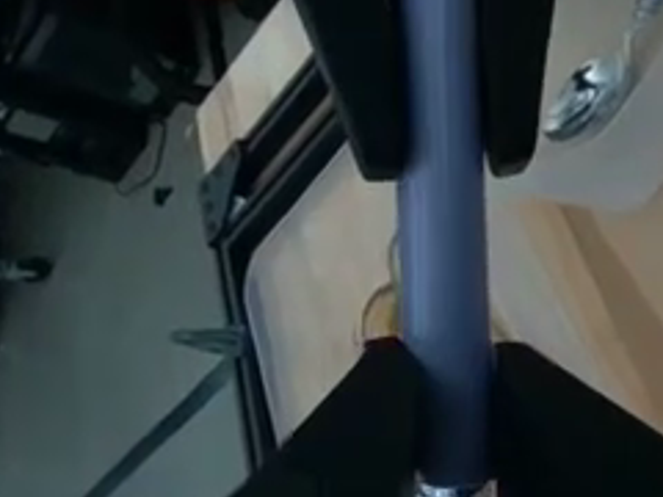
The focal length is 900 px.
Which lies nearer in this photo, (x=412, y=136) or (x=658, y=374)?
(x=412, y=136)

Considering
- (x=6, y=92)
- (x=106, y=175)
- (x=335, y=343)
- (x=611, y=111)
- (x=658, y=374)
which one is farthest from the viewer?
(x=106, y=175)

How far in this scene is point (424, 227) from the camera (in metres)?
0.096

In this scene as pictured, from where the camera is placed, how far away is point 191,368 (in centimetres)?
245.0

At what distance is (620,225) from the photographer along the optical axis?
0.404 metres

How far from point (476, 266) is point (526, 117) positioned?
17mm

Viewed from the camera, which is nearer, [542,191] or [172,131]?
[542,191]

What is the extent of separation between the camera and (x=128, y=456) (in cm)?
262.7

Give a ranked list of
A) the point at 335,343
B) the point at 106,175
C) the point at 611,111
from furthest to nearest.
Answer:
the point at 106,175 > the point at 335,343 > the point at 611,111

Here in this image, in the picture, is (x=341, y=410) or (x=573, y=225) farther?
(x=573, y=225)

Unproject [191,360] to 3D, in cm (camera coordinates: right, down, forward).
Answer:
(-37.2, 30.2, 245.9)

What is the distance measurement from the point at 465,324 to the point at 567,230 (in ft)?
1.139

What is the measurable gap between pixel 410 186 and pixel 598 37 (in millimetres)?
378

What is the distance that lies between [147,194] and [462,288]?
2.933 metres

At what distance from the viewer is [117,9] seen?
271.5cm

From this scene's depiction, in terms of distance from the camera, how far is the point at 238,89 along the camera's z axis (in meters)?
0.747

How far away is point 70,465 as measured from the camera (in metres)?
2.938

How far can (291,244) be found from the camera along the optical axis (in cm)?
62.2

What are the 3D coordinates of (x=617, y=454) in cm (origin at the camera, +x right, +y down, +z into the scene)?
(2.4, 1.7, 7.3)

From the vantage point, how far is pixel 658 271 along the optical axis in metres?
0.382

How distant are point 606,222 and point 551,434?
0.350 meters

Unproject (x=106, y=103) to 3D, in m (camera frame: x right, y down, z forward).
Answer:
(-0.730, -0.476, 2.971)

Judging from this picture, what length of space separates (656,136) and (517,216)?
85 millimetres
